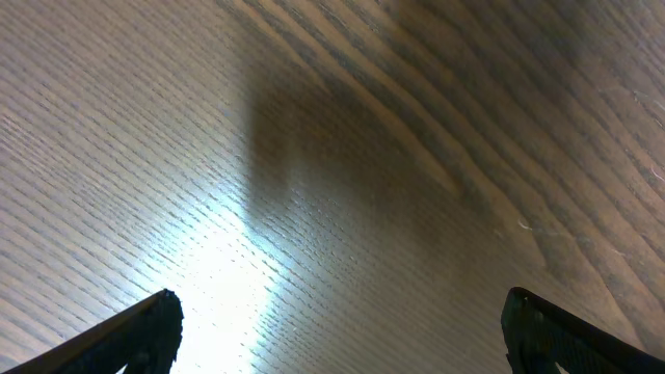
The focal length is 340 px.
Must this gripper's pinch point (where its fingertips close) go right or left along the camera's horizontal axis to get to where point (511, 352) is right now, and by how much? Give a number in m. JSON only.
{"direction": "right", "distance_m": 0.046}

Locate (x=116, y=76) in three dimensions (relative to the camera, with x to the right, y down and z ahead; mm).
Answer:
(-93, -48, 143)

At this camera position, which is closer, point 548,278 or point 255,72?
point 255,72

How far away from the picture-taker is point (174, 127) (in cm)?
14.8

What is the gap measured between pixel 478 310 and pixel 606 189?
0.087 meters

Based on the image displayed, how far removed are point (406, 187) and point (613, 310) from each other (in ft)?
0.439

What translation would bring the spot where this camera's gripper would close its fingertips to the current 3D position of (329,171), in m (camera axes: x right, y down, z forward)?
(-0.001, -0.041, 0.060)

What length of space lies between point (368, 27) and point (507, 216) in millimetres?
111

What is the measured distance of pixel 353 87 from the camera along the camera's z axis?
15.0 cm

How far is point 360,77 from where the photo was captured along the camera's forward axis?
0.149m

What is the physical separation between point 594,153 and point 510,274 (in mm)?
72

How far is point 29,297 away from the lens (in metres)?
0.156

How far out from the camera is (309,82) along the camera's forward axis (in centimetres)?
14.8

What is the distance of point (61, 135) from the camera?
145mm

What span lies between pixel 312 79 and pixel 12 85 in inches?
4.95

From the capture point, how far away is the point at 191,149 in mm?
150

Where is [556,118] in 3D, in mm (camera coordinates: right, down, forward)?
(105, -33, 158)

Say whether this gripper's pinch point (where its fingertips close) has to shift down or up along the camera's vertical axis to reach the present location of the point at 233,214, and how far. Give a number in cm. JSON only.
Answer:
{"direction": "up", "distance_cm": 2.1}

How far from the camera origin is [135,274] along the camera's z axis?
0.158 metres

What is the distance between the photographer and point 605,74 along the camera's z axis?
0.156 metres

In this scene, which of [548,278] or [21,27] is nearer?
[21,27]

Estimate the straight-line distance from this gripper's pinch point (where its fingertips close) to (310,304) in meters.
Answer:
0.076

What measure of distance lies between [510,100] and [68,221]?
0.210m

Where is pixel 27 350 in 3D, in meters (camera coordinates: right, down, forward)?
(-0.148, 0.078, 0.161)
